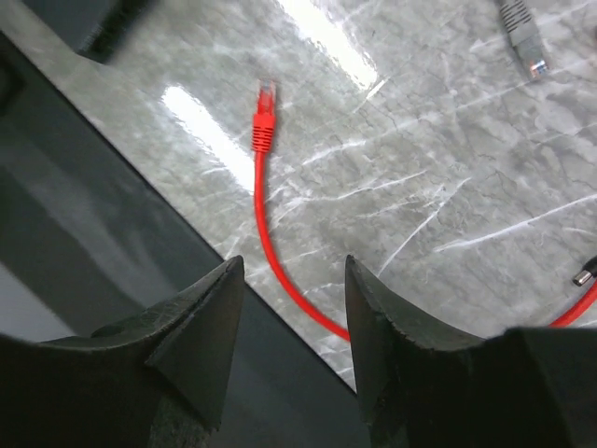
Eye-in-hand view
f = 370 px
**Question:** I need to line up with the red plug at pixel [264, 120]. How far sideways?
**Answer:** 2.0cm left

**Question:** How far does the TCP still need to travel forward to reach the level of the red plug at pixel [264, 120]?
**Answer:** 10.5cm

